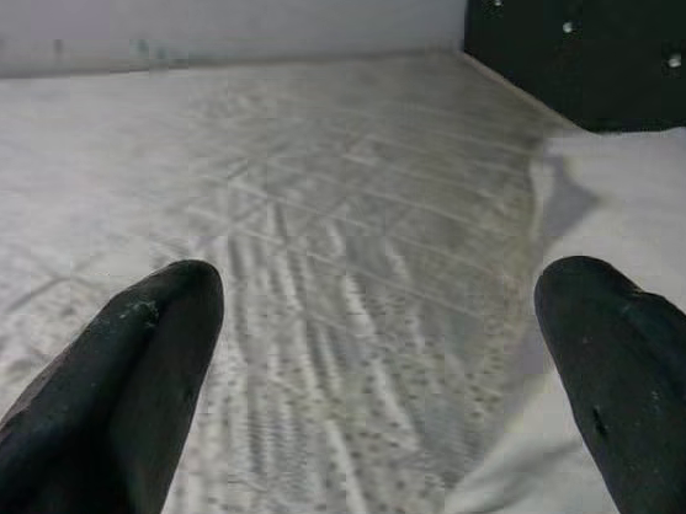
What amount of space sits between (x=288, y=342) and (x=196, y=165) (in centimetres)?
43.2

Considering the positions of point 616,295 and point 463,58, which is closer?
point 616,295

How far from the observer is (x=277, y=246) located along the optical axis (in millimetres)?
668

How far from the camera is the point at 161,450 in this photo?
2.96 inches

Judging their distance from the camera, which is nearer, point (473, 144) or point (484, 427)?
point (484, 427)

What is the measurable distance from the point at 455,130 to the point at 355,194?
307 millimetres

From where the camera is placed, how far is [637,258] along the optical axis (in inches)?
16.71

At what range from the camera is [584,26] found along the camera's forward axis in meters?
0.921

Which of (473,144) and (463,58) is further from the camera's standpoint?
(463,58)

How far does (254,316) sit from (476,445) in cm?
26.9

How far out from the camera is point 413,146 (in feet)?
2.977

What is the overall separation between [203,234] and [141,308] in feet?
2.080

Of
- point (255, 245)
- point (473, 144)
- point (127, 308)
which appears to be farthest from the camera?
point (473, 144)

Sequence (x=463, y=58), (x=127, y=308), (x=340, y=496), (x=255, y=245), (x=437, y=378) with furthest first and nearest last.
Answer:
(x=463, y=58) > (x=255, y=245) > (x=437, y=378) > (x=340, y=496) > (x=127, y=308)

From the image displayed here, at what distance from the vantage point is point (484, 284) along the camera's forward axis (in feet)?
2.018

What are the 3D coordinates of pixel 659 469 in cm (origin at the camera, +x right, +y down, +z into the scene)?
(4.1, 2.8, 6.4)

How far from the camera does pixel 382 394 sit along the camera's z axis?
48.4cm

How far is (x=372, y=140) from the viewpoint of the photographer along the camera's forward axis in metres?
0.922

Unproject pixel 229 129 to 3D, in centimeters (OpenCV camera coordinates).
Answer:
(-21.4, -24.0, 94.7)

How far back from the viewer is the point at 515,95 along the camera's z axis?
1103 millimetres

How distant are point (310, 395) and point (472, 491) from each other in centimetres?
17.6

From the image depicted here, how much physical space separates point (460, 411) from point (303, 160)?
527mm

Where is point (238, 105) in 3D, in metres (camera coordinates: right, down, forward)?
(-0.216, -0.314, 1.037)
